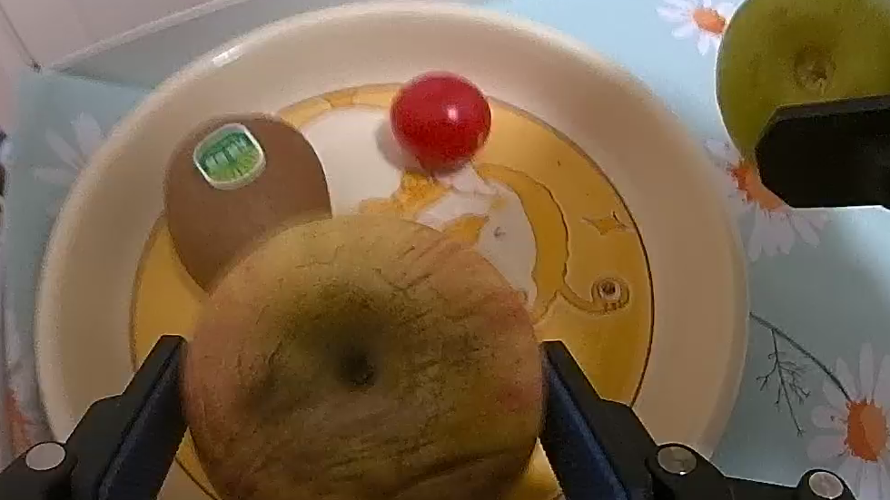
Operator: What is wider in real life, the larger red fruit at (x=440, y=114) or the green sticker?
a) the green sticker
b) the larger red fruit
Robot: b)
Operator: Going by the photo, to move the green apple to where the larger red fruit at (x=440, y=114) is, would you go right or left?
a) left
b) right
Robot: a)
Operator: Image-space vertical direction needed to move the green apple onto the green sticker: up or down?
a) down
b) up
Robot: a)
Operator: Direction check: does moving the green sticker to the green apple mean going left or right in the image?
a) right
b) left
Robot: a)
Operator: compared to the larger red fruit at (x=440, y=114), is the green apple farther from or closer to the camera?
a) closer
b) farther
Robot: a)
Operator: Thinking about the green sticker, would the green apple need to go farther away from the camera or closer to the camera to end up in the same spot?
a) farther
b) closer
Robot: a)
